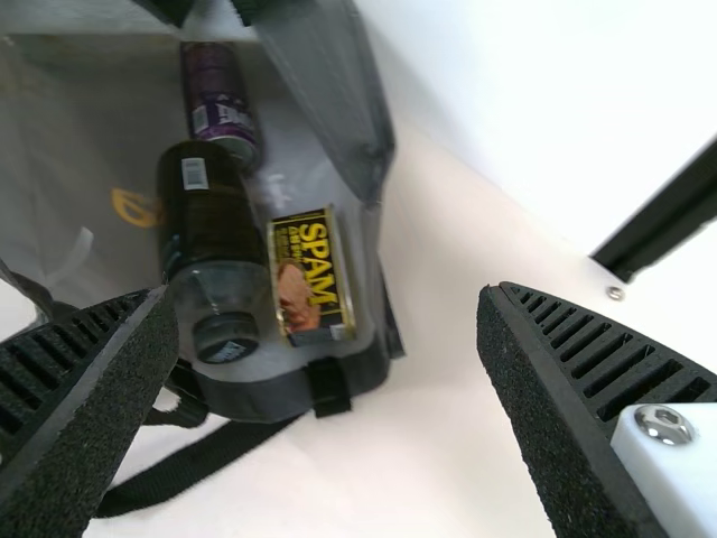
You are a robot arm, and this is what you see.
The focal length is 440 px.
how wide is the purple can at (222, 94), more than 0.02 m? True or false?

True.

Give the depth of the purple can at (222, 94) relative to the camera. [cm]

About 36 cm.

